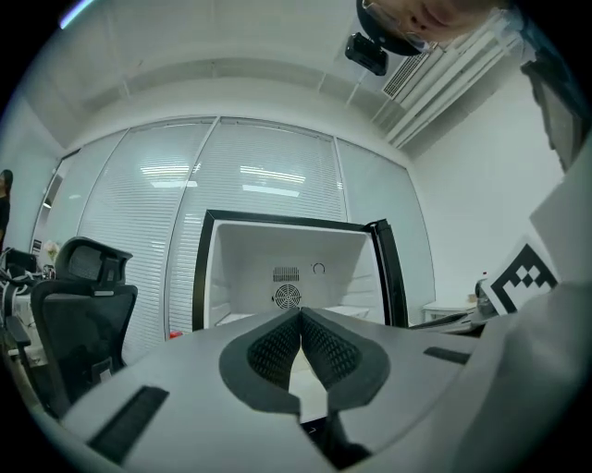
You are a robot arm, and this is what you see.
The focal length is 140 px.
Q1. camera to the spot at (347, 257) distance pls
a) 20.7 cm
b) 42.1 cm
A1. b

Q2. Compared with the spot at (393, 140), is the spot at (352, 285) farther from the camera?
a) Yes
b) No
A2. b

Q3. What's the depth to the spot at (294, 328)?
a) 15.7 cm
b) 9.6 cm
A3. b

